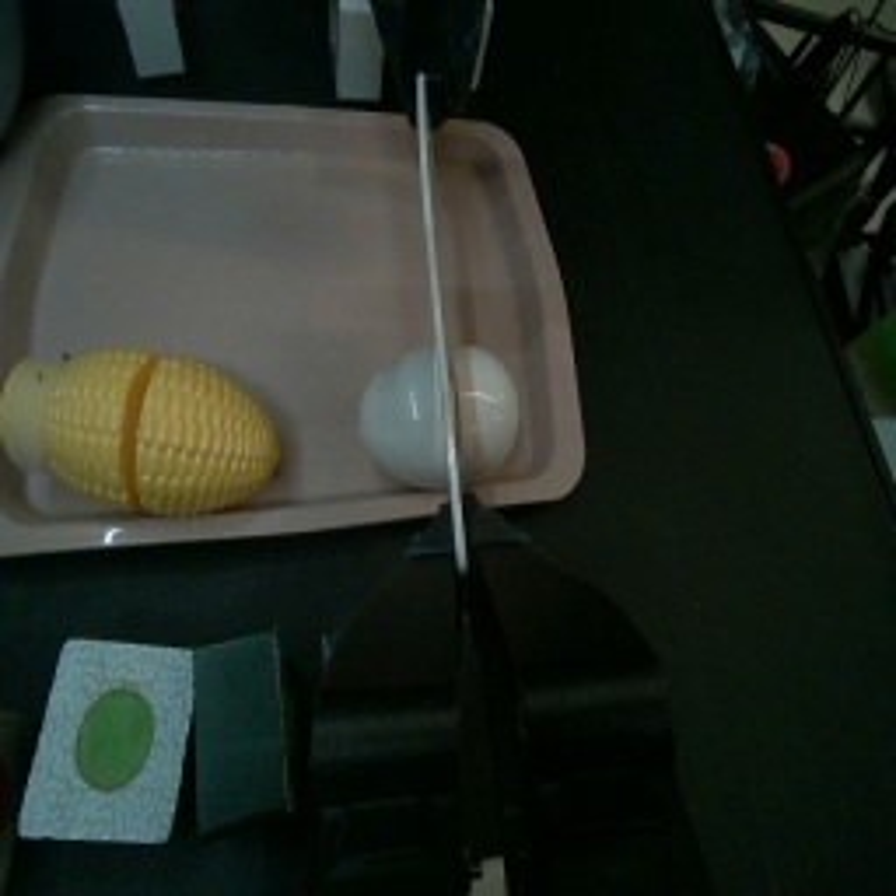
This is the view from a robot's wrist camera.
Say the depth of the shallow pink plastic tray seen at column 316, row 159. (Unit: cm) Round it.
about 22 centimetres
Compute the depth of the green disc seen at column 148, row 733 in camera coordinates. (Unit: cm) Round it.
about 12 centimetres
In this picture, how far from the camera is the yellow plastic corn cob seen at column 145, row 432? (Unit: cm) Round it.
about 14 centimetres
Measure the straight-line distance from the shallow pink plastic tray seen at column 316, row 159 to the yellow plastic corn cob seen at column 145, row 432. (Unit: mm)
about 122 millimetres
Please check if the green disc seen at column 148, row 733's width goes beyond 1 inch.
nope
